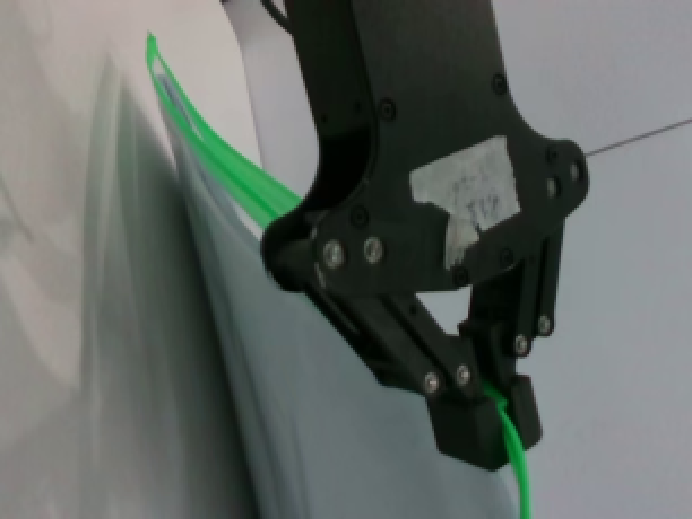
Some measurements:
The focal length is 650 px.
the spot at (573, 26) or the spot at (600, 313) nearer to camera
the spot at (600, 313)

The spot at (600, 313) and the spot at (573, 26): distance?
roughly 24.8 cm

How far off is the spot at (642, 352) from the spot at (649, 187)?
roughly 12.8 cm

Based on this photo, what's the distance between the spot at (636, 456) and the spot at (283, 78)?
roughly 46.0 cm

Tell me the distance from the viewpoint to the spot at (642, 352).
roughly 43.8 cm

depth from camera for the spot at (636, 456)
roughly 40.9 cm

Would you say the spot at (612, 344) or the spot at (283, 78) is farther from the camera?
the spot at (283, 78)

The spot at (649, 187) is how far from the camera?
roughly 48.8 cm

